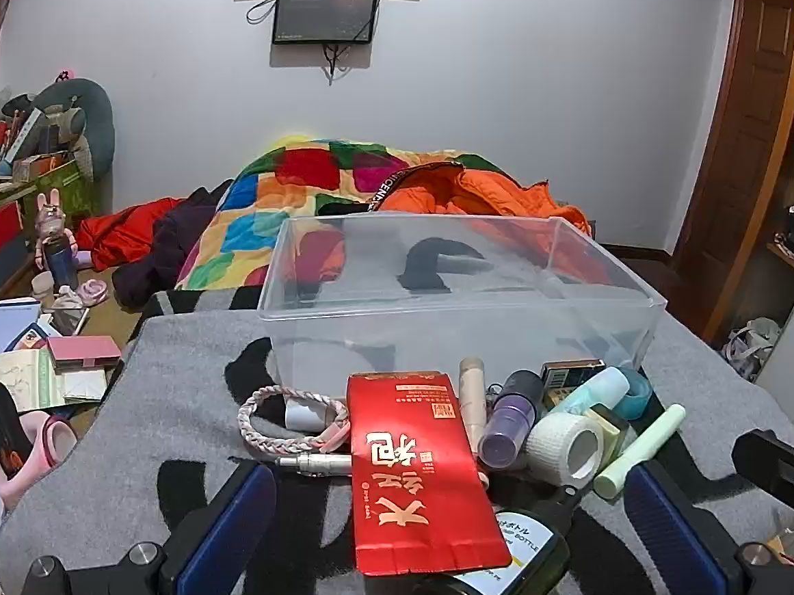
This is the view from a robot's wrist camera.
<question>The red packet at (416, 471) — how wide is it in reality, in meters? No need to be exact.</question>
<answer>0.05</answer>
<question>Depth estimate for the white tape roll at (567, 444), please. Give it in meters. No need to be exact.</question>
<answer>0.20</answer>
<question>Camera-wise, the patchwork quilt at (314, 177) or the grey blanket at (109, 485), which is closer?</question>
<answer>grey blanket</answer>
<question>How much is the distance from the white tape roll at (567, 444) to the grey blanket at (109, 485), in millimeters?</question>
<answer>255</answer>
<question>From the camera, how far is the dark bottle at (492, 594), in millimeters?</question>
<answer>119</answer>
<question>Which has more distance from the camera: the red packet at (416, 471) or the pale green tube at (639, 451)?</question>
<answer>pale green tube</answer>
